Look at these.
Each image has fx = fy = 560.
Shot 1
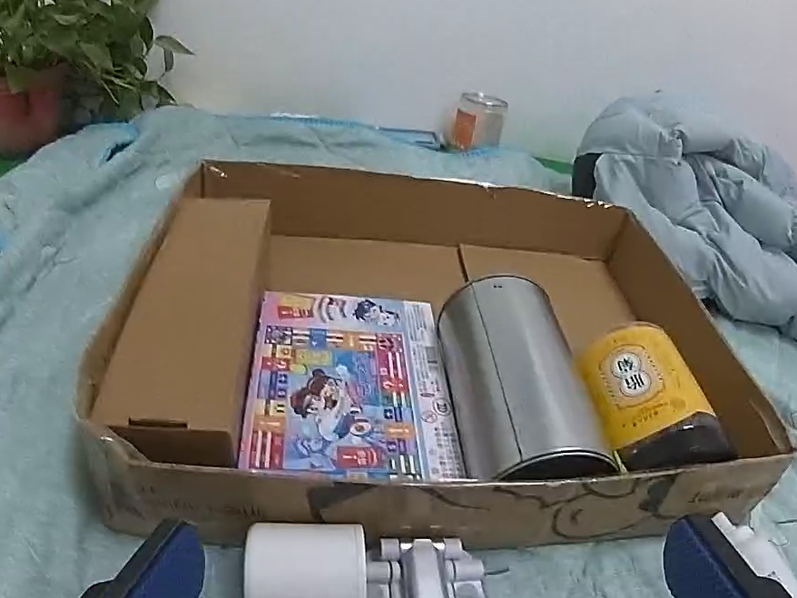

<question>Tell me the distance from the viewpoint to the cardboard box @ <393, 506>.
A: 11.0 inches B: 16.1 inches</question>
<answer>A</answer>
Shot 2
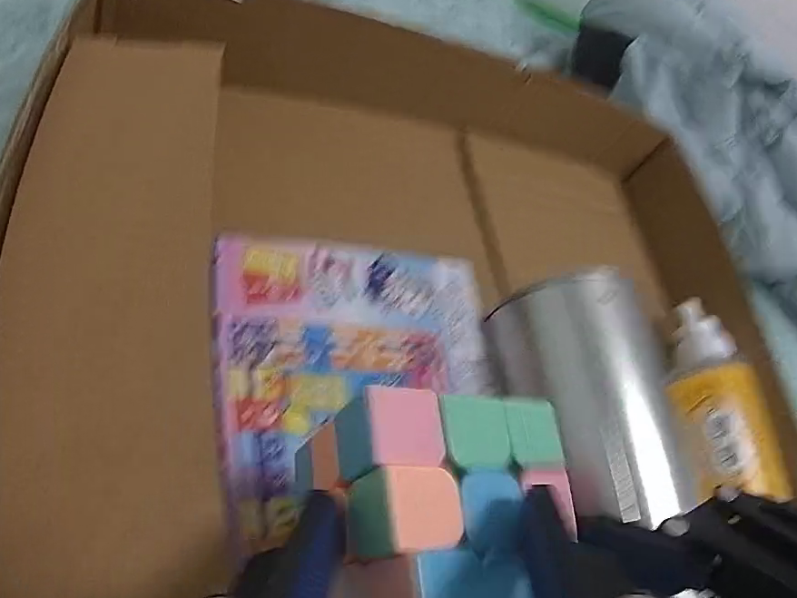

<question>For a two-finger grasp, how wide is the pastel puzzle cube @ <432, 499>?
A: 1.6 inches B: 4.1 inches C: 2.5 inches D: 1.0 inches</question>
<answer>D</answer>
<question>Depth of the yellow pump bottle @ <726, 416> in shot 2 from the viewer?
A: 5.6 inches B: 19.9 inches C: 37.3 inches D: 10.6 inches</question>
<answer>D</answer>
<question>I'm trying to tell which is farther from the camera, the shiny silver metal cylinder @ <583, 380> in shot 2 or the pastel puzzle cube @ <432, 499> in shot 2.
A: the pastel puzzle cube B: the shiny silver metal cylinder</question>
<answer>B</answer>
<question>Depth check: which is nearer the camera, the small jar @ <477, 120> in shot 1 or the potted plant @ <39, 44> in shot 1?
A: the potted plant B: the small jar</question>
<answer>A</answer>
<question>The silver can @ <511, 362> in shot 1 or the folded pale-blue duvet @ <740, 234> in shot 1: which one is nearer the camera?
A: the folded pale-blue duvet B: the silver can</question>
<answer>B</answer>
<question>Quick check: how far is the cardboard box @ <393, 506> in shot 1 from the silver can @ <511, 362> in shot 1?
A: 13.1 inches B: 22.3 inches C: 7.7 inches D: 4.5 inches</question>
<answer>D</answer>
